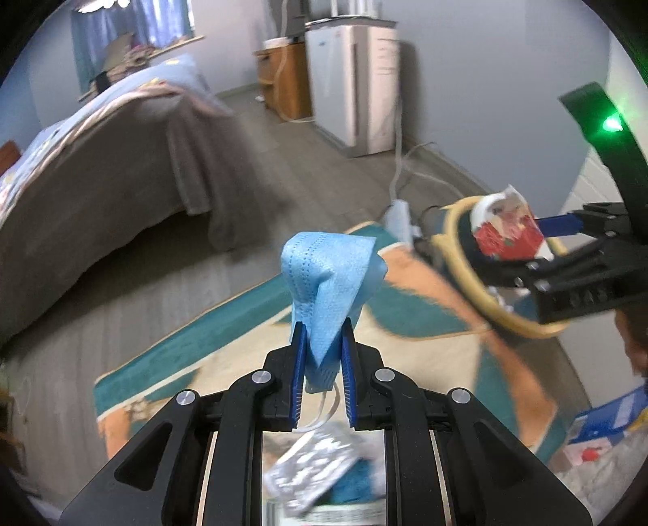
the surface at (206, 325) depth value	27 cm
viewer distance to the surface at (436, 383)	22 cm
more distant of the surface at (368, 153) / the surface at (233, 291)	The surface at (368, 153)
